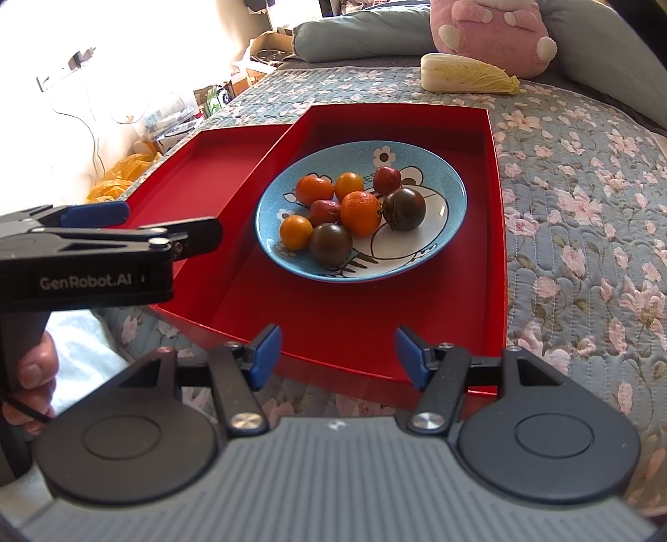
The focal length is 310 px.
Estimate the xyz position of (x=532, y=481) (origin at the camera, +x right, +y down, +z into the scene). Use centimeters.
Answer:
(3.3, 3.8, 3.4)

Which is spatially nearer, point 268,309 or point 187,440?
point 187,440

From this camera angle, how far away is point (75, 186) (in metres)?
0.984

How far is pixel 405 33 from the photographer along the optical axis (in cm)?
68.4

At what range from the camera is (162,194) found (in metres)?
0.430

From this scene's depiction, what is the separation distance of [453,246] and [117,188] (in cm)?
132.5

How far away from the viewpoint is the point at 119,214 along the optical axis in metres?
0.195

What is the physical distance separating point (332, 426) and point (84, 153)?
1561 millimetres

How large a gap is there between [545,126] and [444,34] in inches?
13.17

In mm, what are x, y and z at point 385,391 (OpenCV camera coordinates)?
(28, 80, 170)

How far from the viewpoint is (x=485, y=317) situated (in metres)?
0.220

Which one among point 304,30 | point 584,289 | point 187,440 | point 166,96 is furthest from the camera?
point 166,96

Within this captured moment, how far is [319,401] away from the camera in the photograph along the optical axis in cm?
20.5

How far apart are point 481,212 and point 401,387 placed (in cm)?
21.0

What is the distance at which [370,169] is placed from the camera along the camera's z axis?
35.6 centimetres

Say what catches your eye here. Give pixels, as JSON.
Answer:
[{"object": "blue flowered plate", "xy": [442, 234]}]

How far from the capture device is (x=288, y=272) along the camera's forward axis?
0.286 m
